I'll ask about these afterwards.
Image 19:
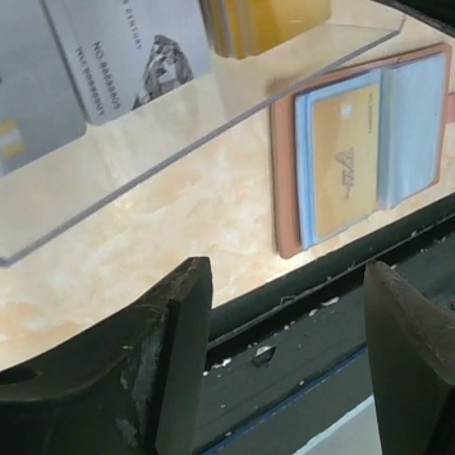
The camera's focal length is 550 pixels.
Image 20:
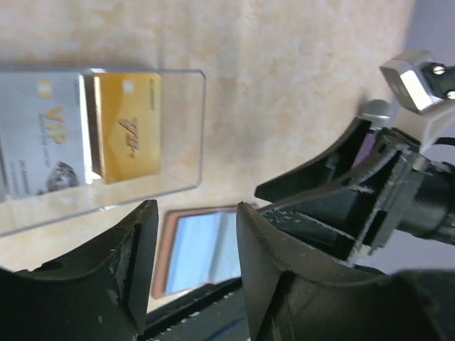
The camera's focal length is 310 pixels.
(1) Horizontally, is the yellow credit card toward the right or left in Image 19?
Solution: right
